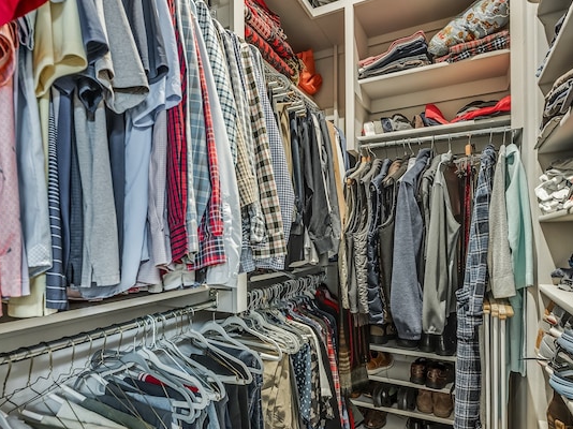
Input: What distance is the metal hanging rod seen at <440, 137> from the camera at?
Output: 2.0 m
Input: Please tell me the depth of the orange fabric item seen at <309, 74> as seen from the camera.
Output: 2.3 m
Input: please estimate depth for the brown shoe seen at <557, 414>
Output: 1.4 m
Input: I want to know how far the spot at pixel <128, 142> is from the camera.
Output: 1.0 m
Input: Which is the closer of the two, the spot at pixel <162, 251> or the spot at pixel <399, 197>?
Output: the spot at pixel <162, 251>
